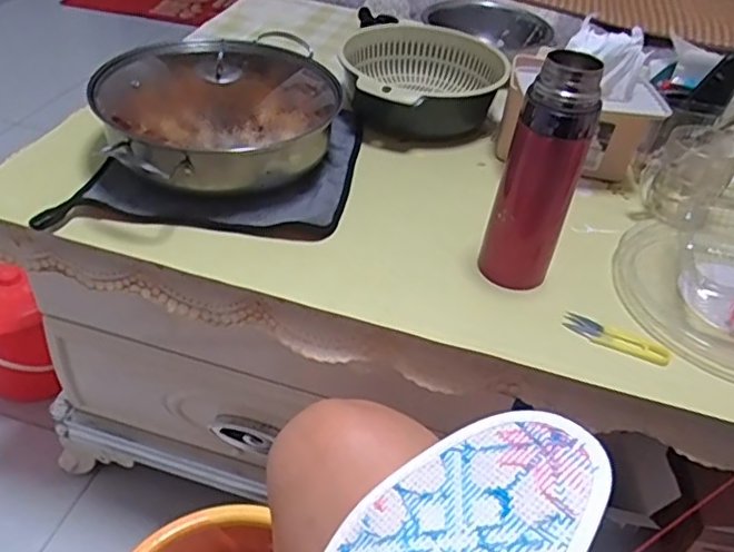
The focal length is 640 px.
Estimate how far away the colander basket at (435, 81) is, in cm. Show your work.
Edge pixels: (344, 79), (509, 79)
Physical size ≈ 22.2 cm
Size in pixels = 509 − 344 = 165 px
Depth = focal length × physical size ÷ size in pixels = 640 × 22.2 ÷ 165 = 86.1 cm
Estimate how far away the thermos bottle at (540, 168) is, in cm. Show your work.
Edge pixels: (578, 51), (501, 287)
Physical size ≈ 22.2 cm
Size in pixels = √((578 − 501)² + (287 − 51)²) = 248 px
Depth = focal length × physical size ÷ size in pixels = 640 × 22.2 ÷ 248 = 57.3 cm
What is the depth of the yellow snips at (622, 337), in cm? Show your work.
Edge pixels: (563, 320), (670, 359)
Physical size ≈ 10.4 cm
Size in pixels = √((670 − 563)² + (359 − 320)²) = 114 px
Depth = focal length × physical size ÷ size in pixels = 640 × 10.4 ÷ 114 = 58.4 cm
